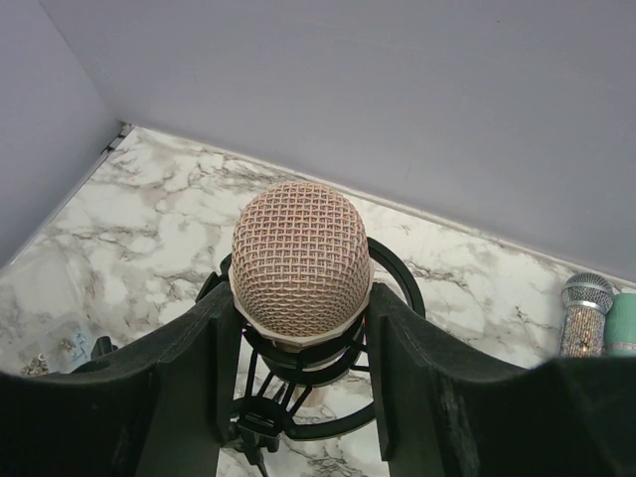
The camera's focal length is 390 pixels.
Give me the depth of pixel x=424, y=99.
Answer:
15.7 in
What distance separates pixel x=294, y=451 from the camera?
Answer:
16.0 in
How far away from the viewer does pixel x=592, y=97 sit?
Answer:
12.8 in
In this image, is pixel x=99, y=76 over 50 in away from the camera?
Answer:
Nope
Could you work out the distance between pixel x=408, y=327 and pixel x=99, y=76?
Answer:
26.8 in
